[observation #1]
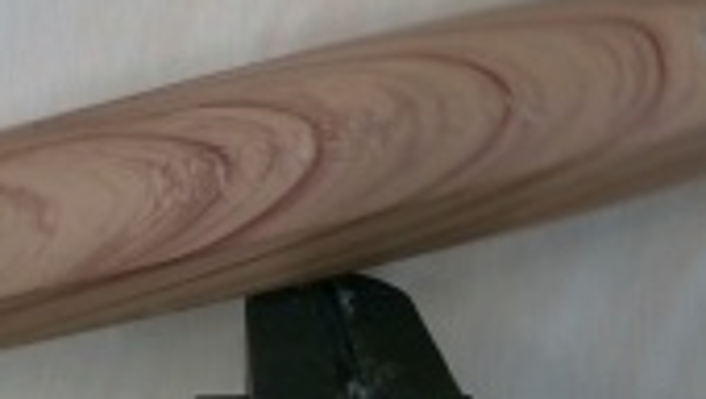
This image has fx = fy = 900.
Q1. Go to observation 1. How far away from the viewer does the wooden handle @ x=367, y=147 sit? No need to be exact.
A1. 10 cm

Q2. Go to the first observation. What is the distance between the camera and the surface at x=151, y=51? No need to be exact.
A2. 11 cm

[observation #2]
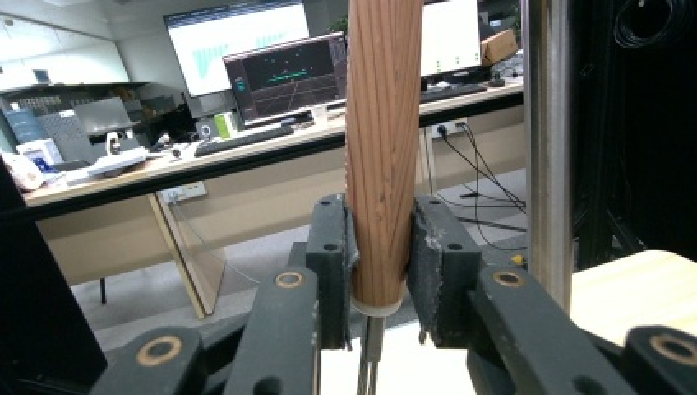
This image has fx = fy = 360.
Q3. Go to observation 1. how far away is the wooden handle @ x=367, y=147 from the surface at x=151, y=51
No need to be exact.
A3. 3 cm

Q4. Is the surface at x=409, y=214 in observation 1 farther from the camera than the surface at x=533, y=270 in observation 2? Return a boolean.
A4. False

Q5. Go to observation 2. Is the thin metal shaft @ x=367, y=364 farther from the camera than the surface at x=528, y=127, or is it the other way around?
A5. The surface at x=528, y=127

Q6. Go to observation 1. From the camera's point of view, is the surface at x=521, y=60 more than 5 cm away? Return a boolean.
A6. True

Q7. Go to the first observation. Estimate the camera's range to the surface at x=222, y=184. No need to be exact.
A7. 10 cm

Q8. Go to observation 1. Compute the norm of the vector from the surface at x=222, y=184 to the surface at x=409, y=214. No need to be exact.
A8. 2 cm

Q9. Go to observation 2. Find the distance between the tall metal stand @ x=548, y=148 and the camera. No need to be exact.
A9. 14 cm

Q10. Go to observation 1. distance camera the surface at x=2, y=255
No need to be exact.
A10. 9 cm

